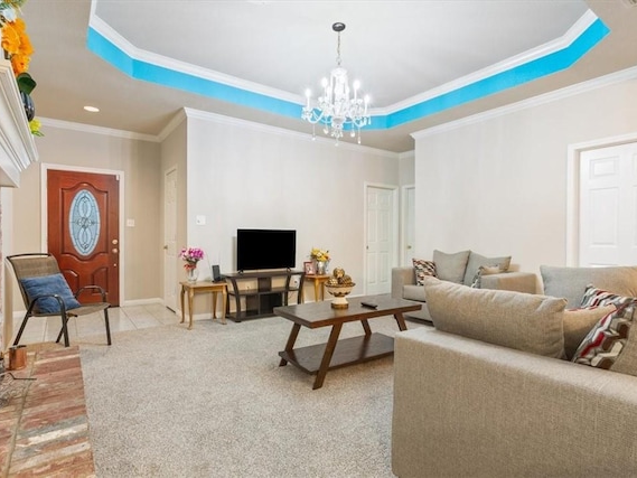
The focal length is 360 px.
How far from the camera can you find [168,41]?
3391 millimetres

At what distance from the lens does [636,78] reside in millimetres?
3522

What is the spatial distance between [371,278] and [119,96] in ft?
15.2

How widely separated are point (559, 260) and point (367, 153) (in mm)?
3381

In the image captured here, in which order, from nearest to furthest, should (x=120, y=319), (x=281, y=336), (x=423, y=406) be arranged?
(x=423, y=406) → (x=281, y=336) → (x=120, y=319)

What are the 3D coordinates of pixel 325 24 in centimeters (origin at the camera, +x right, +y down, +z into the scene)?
(5, -183, 311)

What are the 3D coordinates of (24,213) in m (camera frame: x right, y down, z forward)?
(-3.90, -0.34, 4.71)

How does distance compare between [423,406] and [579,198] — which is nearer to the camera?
[423,406]

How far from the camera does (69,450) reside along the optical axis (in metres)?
1.10

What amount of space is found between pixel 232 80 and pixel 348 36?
155 cm

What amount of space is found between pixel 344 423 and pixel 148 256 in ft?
15.0

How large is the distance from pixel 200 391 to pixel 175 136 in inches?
146

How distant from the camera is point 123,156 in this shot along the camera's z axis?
17.6 ft

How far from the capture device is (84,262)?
509 centimetres

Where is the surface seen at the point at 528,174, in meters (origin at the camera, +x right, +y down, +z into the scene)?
(2.46, -0.76, 4.35)

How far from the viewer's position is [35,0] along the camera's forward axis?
7.64ft

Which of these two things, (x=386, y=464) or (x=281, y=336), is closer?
(x=386, y=464)

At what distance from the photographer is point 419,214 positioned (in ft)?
18.5

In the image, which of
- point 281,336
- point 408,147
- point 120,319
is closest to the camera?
point 281,336

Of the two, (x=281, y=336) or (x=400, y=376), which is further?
(x=281, y=336)

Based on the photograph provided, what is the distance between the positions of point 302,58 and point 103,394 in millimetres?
3423

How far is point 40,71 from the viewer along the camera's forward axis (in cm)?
337

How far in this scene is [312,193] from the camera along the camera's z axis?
5.69 metres
